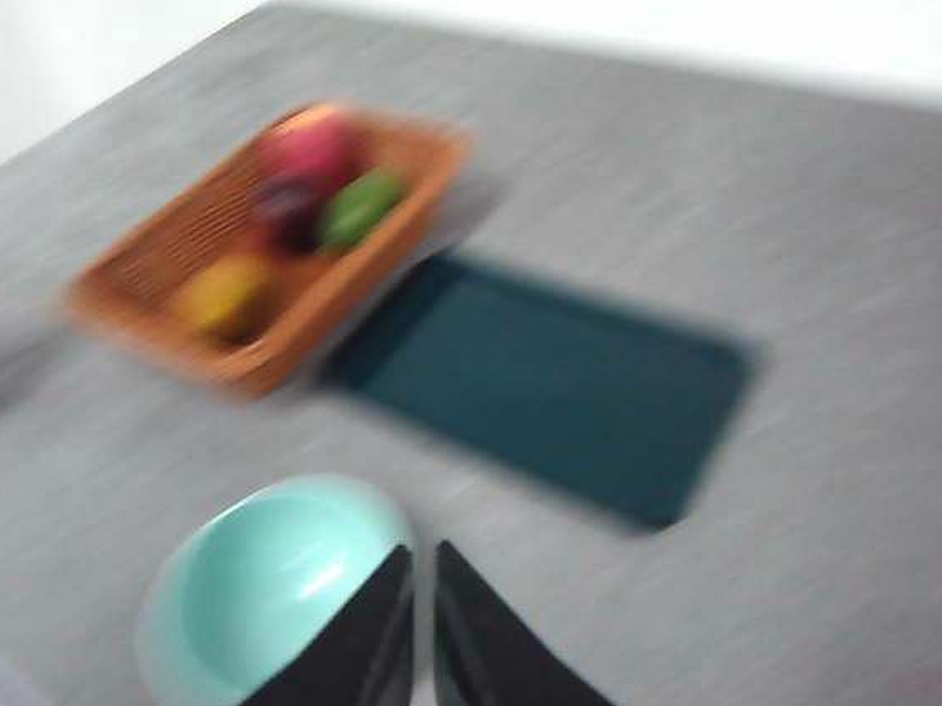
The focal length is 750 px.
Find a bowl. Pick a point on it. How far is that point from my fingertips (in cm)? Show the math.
Where the fingertips would meet: pixel (426, 568), depth ≈ 12.3 cm
Bowl: pixel (251, 586), depth ≈ 42.3 cm
Forward = object depth - fingertip depth = 42.3 - 12.3 = 30.0 cm
Right of the fingertips ≈ -9.5 cm
Down from the fingertips ≈ 8.2 cm
Straight-line distance = sqrt(forward^2 + right^2 + down^2) = sqrt(30.0^2 + (-9.5)^2 + 8.2^2) = 32.5 cm
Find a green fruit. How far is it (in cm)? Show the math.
Pixel: (367, 198)
Opposite edges: (322, 243), (390, 174)
Apparent size = sqrt((390 - 322)^2 + (243 - 174)^2) = 97 px
Real size ≈ 7.7 cm
Depth = focal length * real size / apparent size = 750 * 7.7 / 97 = 59.5 cm
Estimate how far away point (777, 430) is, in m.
0.468
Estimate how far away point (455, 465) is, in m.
0.480
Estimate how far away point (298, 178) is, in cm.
60.0
